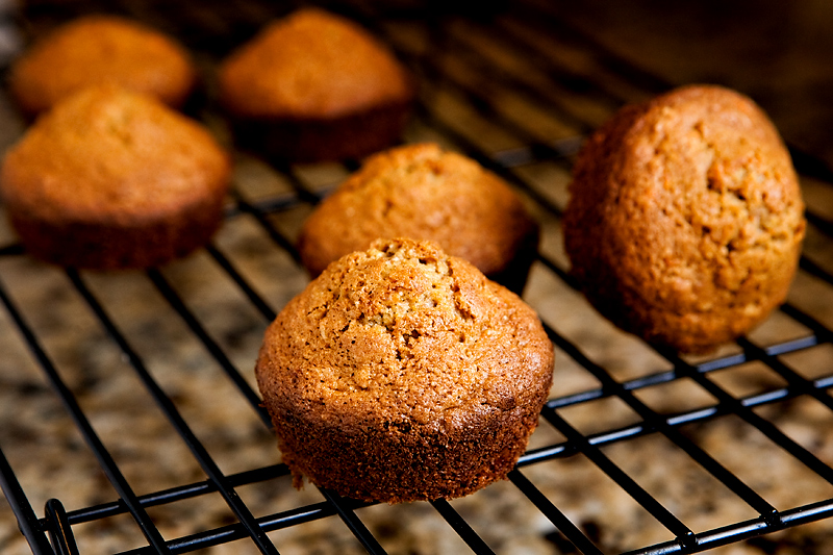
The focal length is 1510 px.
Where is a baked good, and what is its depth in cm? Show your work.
Pixel: (404, 375)
Opposite edges: (258, 383), (552, 364)
Apparent size = sqrt((552 - 258)^2 + (383 - 364)^2) = 295 px
Physical size ≈ 7.2 cm
Distance = focal length * physical size / apparent size = 1510 * 7.2 / 295 = 36.9 cm
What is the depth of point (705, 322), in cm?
42.2
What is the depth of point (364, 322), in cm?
36.7
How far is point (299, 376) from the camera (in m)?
0.369
